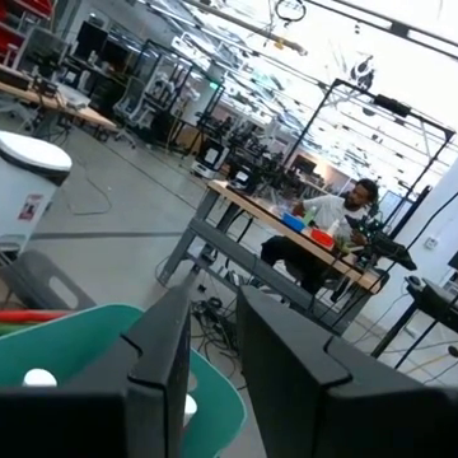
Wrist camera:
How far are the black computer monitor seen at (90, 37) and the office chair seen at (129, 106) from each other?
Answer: 949 millimeters
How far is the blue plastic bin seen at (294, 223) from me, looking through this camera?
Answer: 2650 millimeters
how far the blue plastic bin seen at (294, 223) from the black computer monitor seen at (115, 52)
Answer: 3693 millimeters
